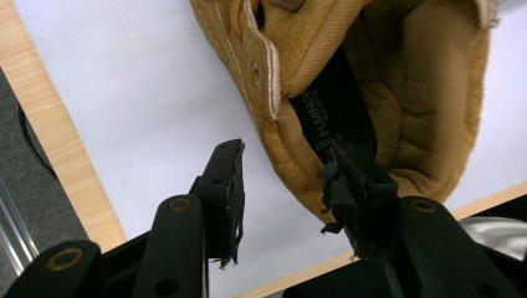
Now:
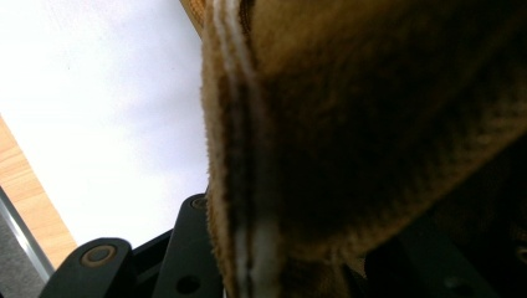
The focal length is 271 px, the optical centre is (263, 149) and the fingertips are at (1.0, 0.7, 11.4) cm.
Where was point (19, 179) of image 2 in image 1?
[74, 166]
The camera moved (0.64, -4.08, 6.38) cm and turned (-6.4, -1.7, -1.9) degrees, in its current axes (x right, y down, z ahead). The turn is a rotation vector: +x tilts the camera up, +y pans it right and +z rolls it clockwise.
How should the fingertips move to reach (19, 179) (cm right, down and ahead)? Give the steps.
In image 1: (74, 166)
Lens distortion: small
With the camera's turn undone = (74, 166) rotated by (6.4, 1.7, 1.9) degrees = (86, 130)
Shift in x = 86 − 19 = 67 px
Pixels from centre = 86 − 263 = -177 px
Depth = (focal length × move right − pixels from centre × move ahead) / shift = (271 × 0.64 − (-177) × 6.38) / 67 = (173.44 − (-1129.26)) / 67 = 1302.7 / 67 = 19.4 cm
Right of the camera ≈ -17.7 cm
Down from the camera ≈ 2.2 cm
Offset = (right, down, depth) − fingertips = (-17.7, 2.2, 19.4) − (1.0, 0.7, 11.4) = (-18.7, 1.5, 8.0) cm
Would closing now pinch that exact spot? no
